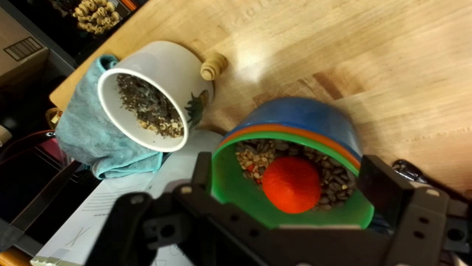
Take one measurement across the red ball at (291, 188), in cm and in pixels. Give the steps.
Actual size ~ 4.3 cm
Edge pixels: (288, 156), (294, 213)
Size in the image = sqrt((294 - 288)**2 + (213 - 156)**2) = 57 px
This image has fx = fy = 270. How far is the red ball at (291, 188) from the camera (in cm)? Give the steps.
Depth = focal length * actual size / size in the image = 270 * 4.3 / 57 = 20.4 cm
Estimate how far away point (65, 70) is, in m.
0.786
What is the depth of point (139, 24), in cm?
23.0
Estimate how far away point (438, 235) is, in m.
0.083
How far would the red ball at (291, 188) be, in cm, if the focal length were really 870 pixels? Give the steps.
Depth = focal length * actual size / size in the image = 870 * 4.3 / 57 = 65.6 cm
